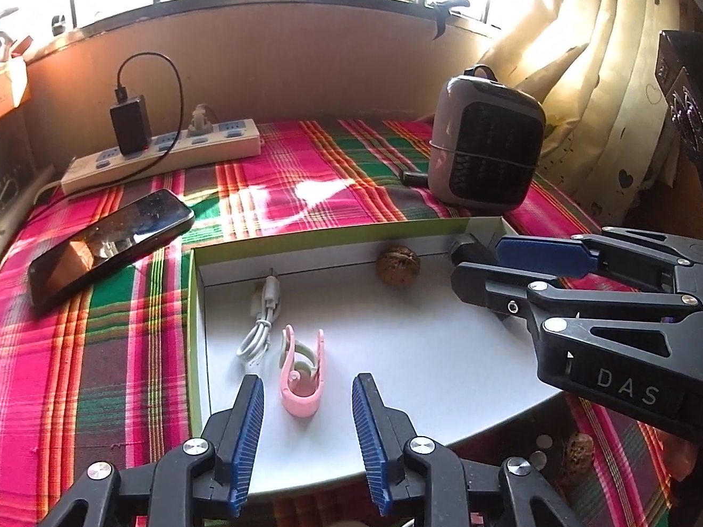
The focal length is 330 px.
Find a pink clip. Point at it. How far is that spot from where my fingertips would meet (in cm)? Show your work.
Where the fingertips would meet: pixel (306, 385), depth ≈ 13.1 cm
Pink clip: pixel (302, 383), depth ≈ 16.0 cm
Forward = object depth − fingertip depth = 16.0 − 13.1 = 2.9 cm
Right of the fingertips ≈ -0.2 cm
Down from the fingertips ≈ 0.7 cm
Total distance = √(forward² + right² + down²) = √(2.9² + (-0.2)² + 0.7²) = 3.0 cm
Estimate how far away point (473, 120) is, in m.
0.225
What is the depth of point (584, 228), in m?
0.307
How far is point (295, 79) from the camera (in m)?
0.422
